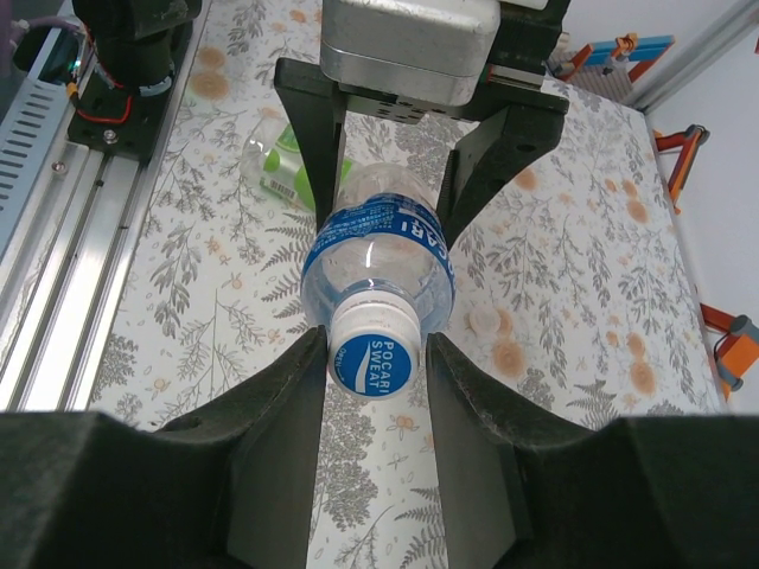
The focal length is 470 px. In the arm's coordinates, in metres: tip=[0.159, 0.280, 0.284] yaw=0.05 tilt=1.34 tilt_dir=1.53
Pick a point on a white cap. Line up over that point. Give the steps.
White cap: at (375, 334)
Spot straight below the gripper: (376, 342)
Gap right in the picture ≈ -0.003 m
Gap up in the picture ≈ -0.001 m
Picture right, in the arm's axes = (cos(yaw), sin(yaw)) = (cos(0.05), sin(0.05)) = (0.999, 0.050)
Picture up, in the arm's axes = (-sin(yaw), cos(yaw)) = (-0.050, 0.999)
Move = gap right × picture right + gap up × picture up = -0.003 × (0.999, 0.050) + (-0.001) × (-0.050, 0.999) = (-0.003, -0.001) m
Goal = tip + move = (0.159, 0.280) + (-0.003, -0.001) = (0.156, 0.279) m
Distance to move = √((-0.003)² + (-0.001)²) = 0.003 m
Lined up before moving (within 0.02 m)? 0.003 < 0.02, so yes
